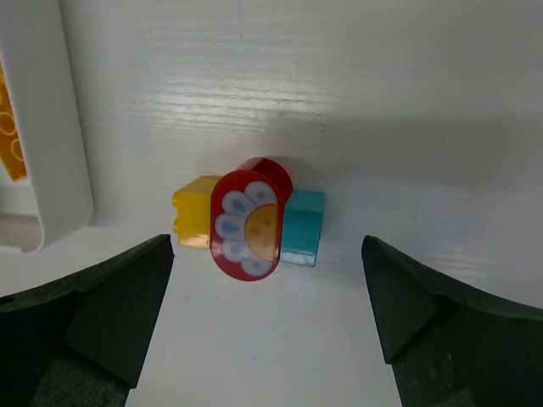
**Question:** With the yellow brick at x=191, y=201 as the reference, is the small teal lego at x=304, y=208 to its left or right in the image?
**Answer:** right

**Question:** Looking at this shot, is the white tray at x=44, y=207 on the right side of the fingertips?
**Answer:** no

